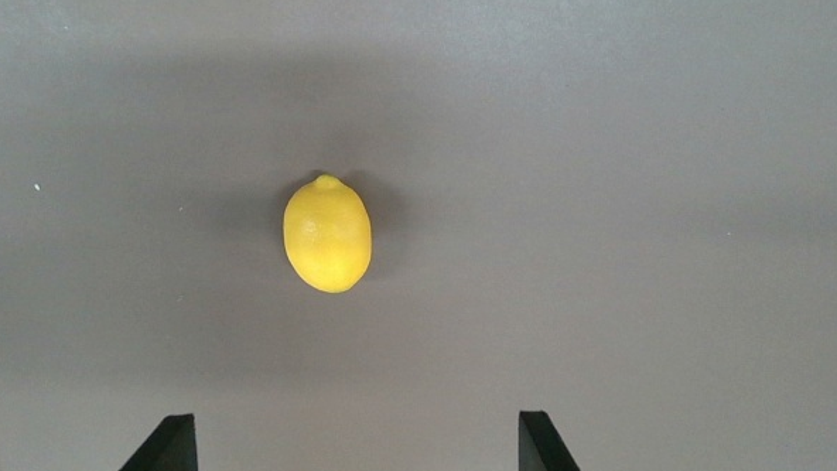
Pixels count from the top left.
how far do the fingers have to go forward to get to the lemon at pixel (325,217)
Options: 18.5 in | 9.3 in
9.3 in

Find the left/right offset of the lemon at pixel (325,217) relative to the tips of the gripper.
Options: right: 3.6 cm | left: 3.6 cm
left: 3.6 cm

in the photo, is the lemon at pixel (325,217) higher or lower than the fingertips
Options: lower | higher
higher

